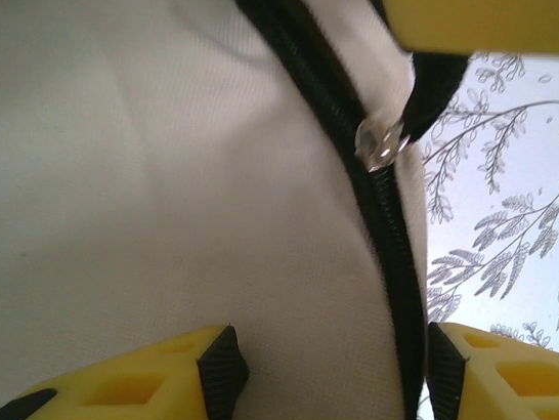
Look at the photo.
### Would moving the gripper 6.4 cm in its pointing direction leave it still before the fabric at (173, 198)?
No

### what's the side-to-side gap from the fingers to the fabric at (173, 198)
50 mm to the left

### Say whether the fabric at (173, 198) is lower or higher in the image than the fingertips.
Higher

